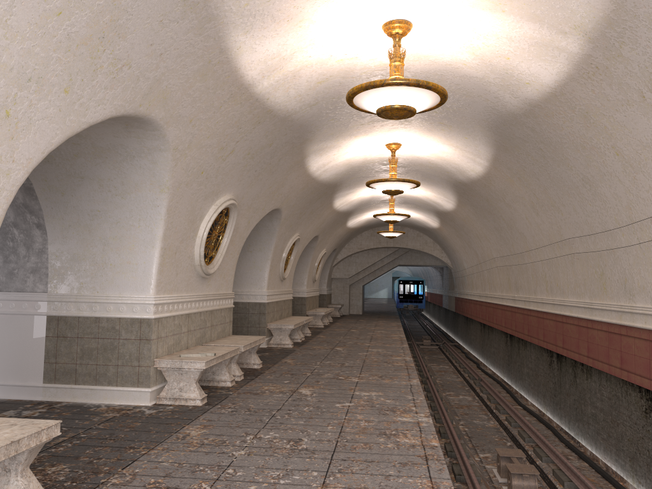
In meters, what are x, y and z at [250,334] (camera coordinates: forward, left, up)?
(12.36, 1.65, -1.97)

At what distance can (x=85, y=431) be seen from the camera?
5.21m

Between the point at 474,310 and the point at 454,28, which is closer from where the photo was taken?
the point at 454,28

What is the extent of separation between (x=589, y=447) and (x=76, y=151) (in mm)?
8101

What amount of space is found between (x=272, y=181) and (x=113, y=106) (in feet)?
16.3

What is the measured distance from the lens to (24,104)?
3633mm

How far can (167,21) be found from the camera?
424 cm

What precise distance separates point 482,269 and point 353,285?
1071cm

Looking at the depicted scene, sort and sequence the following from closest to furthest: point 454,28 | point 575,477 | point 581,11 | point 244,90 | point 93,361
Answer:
point 581,11
point 454,28
point 244,90
point 93,361
point 575,477

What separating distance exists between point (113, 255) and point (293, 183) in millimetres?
4584

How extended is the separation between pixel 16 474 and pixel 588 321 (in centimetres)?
753

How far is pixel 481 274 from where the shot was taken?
17.6 metres

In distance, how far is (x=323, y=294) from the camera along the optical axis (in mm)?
24280

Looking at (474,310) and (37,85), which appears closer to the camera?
(37,85)

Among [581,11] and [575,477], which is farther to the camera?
[575,477]

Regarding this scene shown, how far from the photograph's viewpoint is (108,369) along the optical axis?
644 centimetres

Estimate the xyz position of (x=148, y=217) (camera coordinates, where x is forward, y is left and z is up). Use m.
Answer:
(6.36, 2.00, 0.30)

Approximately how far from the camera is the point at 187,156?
6.16 meters

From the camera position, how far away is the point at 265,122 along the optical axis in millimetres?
7150

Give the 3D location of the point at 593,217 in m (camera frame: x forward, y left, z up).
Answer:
(7.45, -3.52, 0.36)

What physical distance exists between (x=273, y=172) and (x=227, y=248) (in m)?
1.43

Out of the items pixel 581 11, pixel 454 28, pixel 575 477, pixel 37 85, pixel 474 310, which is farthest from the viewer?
pixel 474 310

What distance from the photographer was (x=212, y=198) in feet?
24.6
